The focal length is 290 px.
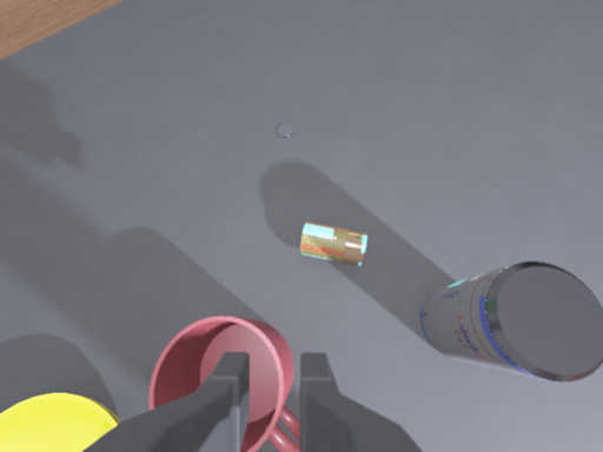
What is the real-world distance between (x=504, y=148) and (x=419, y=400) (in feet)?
0.941

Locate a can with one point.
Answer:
(519, 321)

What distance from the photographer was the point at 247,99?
37.9 centimetres

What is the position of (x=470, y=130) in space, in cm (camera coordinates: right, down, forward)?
(20.1, -11.4, 34.7)

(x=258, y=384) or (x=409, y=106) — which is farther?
(x=409, y=106)

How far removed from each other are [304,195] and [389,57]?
0.232 metres

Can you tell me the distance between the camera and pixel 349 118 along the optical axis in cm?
36.1

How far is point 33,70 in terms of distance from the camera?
415mm

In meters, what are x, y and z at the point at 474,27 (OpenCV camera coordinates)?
(0.237, -0.272, 0.400)

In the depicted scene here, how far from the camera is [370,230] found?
313 millimetres

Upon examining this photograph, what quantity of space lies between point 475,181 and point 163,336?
367 millimetres

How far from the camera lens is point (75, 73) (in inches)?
16.10

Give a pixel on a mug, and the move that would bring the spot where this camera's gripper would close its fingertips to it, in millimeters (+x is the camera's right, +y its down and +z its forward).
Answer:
(203, 356), offset (-83, 62, 165)

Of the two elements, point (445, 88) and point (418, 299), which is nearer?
point (418, 299)

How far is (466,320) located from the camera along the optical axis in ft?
0.628

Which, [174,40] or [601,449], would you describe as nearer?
[601,449]

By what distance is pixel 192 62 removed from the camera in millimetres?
405

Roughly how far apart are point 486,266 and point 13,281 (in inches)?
19.54

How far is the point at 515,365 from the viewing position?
0.163 metres

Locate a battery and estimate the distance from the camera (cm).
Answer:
(333, 244), 27.6 cm
